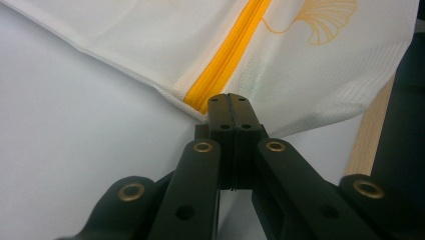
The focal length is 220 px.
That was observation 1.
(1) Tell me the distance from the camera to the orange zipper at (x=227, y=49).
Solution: approx. 12.9 cm
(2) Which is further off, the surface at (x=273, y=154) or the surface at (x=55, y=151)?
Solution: the surface at (x=55, y=151)
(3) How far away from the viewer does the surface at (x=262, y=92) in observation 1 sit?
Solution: approx. 10.9 cm
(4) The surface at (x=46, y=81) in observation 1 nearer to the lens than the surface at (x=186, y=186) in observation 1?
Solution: nope
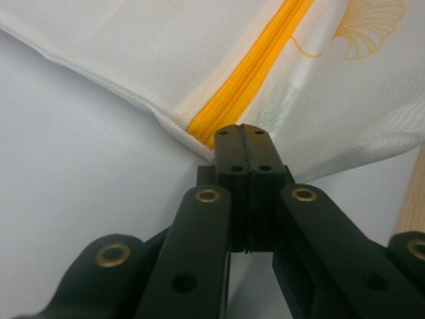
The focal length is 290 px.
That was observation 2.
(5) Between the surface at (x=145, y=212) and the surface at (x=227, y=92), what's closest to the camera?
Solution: the surface at (x=145, y=212)
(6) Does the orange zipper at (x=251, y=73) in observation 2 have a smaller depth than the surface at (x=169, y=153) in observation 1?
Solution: nope
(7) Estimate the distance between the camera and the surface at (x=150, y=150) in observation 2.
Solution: approx. 11.5 cm
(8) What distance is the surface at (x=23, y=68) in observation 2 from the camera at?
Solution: approx. 13.4 cm
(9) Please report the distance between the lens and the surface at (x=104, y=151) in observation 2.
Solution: approx. 11.4 cm
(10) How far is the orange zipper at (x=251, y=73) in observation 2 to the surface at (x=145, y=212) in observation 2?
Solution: approx. 7.8 cm
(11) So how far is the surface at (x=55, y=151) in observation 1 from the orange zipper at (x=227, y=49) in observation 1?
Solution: approx. 10.4 cm
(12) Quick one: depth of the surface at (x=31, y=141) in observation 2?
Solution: approx. 11.5 cm
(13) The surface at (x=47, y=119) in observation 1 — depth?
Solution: approx. 10.8 cm
